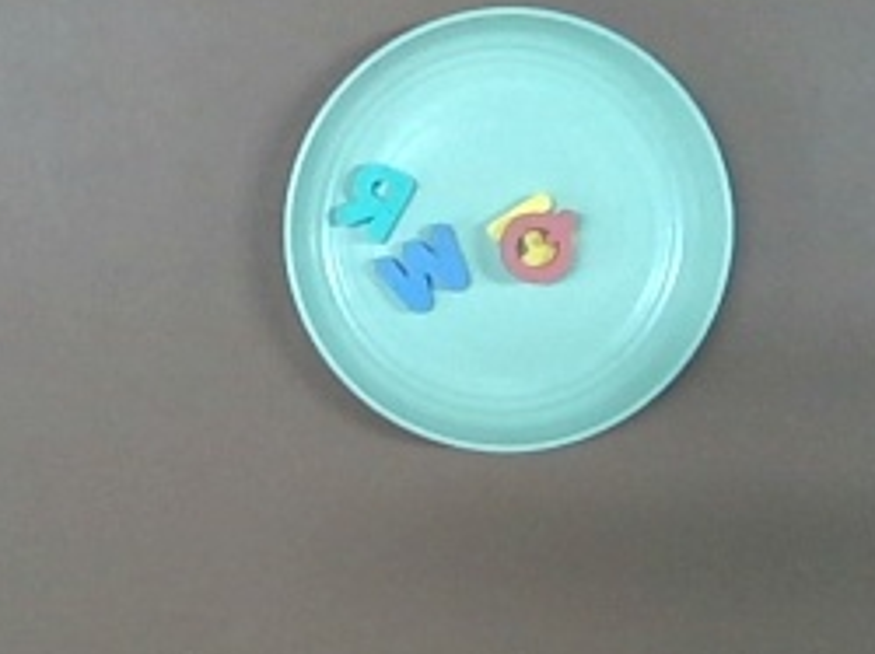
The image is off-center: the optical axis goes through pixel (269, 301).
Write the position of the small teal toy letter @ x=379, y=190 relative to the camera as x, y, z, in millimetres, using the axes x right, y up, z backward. (51, 51, -628)
